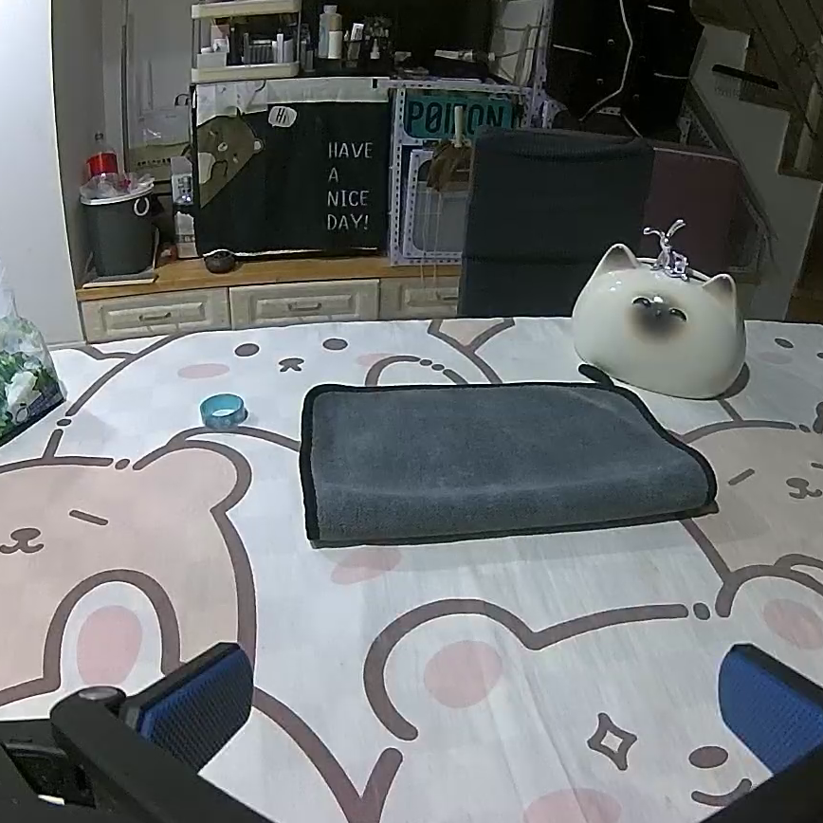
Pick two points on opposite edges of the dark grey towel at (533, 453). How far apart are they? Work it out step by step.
Actual size ≈ 30.1 cm
Endpoints: (300, 469), (685, 443)
Size in the image = sqrt((685 - 300)^2 + (469 - 443)^2) = 386 px
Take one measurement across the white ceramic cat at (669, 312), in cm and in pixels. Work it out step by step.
Actual size ≈ 16.9 cm
Endpoints: (593, 271), (745, 353)
Size in the image = sqrt((745 - 593)^2 + (353 - 271)^2) = 173 px
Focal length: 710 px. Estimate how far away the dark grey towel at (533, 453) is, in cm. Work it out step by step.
Depth = focal length * actual size / size in the image = 710 * 30.1 / 386 = 55.4 cm
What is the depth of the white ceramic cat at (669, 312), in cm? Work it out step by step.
Depth = focal length * actual size / size in the image = 710 * 16.9 / 173 = 69.4 cm
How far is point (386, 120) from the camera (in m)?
1.93
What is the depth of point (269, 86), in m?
1.80
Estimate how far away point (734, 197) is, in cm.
206.1
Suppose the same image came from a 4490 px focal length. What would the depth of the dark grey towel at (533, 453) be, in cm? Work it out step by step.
Depth = focal length * actual size / size in the image = 4490 * 30.1 / 386 = 350.1 cm
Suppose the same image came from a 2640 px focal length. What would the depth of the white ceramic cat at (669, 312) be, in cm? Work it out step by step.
Depth = focal length * actual size / size in the image = 2640 * 16.9 / 173 = 257.9 cm
